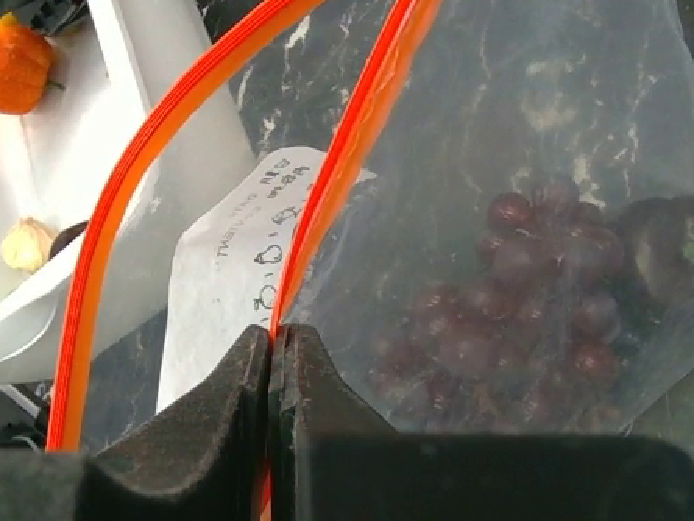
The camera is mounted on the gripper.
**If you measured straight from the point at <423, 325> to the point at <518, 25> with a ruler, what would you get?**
Looks like 17 cm.

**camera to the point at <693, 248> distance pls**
Around 32 cm.

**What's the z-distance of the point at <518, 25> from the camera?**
36 cm.

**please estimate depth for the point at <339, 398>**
Depth: 10 cm.

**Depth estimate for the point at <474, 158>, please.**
It's about 36 cm away.

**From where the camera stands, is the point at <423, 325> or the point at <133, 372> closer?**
Looks like the point at <423, 325>.

